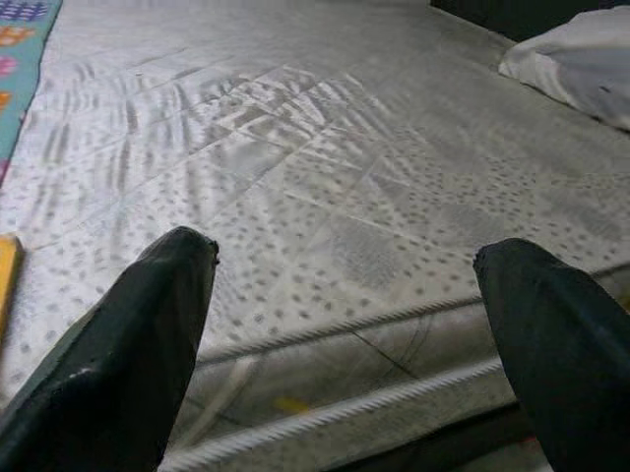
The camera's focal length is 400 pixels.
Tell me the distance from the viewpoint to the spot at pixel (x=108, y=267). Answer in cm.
33.7 centimeters

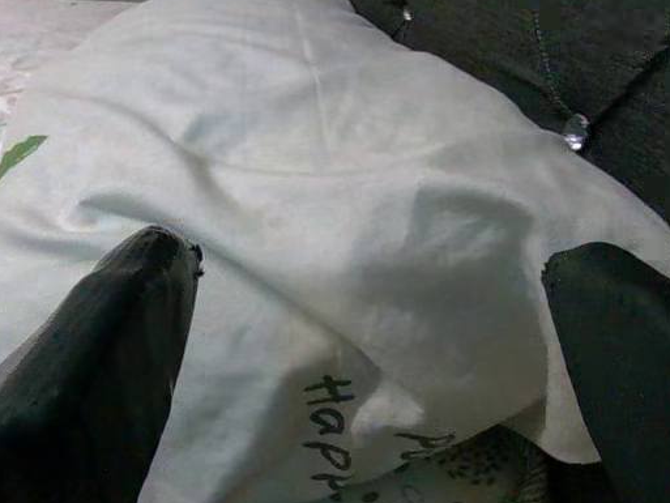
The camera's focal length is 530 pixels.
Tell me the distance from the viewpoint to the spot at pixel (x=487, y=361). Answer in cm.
19.5 centimeters

